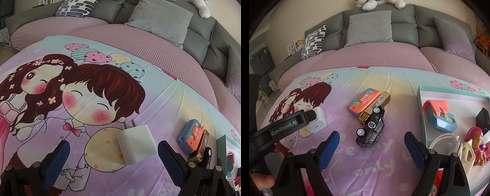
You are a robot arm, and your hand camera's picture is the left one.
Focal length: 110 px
How far away from the viewer does the white charger plug at (136, 143) sit?
a: 11.9 cm b: 5.9 cm
a: 11.9 cm
The spot at (197, 52) to the white charger plug at (136, 143), how far?
a: 19.4 cm b: 89.8 cm c: 193.3 cm d: 41.8 cm
b: 89.8 cm
dist the spot at (126, 145) to the spot at (79, 31)?
a: 24.1 cm b: 50.3 cm
b: 50.3 cm
What's the depth to the spot at (197, 52)?
a: 106.8 cm b: 40.6 cm c: 65.8 cm d: 25.0 cm
c: 65.8 cm
Depth reading at the spot at (86, 42)?
a: 30.2 cm b: 44.9 cm
a: 30.2 cm
how far away is the spot at (199, 87) from the camera in this shot
a: 34.0 cm b: 23.7 cm
a: 34.0 cm
From where this photo was taken, how far away is the spot at (79, 31)?
a: 4.2 cm b: 41.5 cm c: 19.4 cm d: 9.1 cm
b: 41.5 cm
